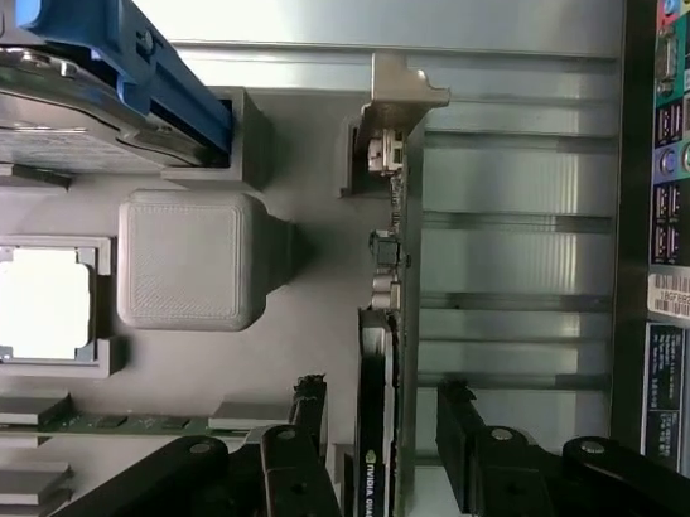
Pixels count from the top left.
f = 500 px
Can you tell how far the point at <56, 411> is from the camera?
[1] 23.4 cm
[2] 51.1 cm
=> 1
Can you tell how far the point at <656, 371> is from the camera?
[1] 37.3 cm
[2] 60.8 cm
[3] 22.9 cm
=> 3
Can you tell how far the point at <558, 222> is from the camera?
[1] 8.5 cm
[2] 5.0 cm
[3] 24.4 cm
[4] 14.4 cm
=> 3
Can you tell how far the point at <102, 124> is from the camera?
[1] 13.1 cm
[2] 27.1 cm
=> 1
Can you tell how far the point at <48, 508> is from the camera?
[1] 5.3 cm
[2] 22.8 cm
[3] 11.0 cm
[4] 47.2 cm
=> 2
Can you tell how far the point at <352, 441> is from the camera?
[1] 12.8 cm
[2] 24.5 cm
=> 2
